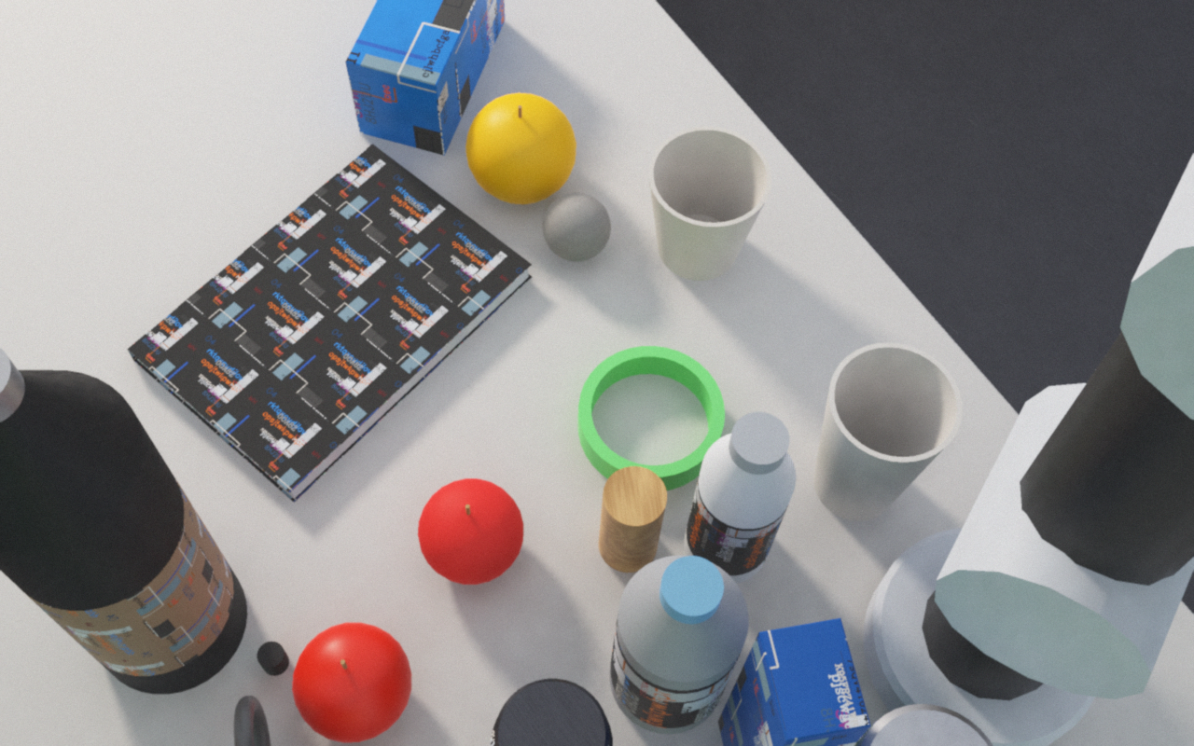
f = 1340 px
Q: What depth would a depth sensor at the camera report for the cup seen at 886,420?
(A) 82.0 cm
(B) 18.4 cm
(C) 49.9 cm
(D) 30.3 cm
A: (A) 82.0 cm
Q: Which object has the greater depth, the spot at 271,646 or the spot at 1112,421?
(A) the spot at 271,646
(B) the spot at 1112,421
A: (A) the spot at 271,646
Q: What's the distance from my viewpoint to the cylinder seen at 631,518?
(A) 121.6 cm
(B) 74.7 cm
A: (B) 74.7 cm
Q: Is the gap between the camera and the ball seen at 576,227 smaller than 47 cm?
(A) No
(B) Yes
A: (A) No
